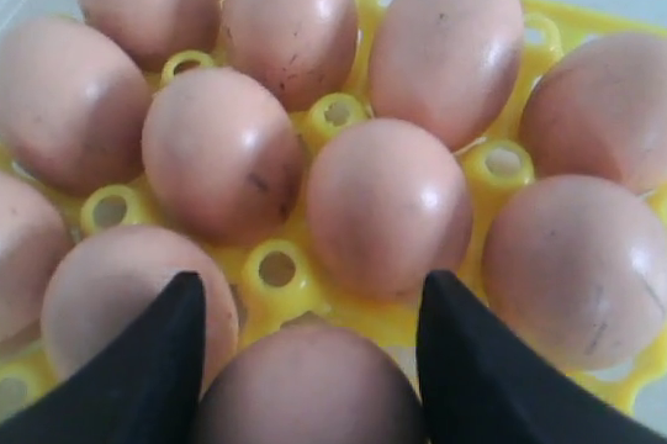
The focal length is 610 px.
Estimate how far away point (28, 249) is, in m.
0.165
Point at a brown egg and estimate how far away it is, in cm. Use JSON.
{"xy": [306, 413], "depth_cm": 9.3}
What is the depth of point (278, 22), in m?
0.187
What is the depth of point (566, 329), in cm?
15.2
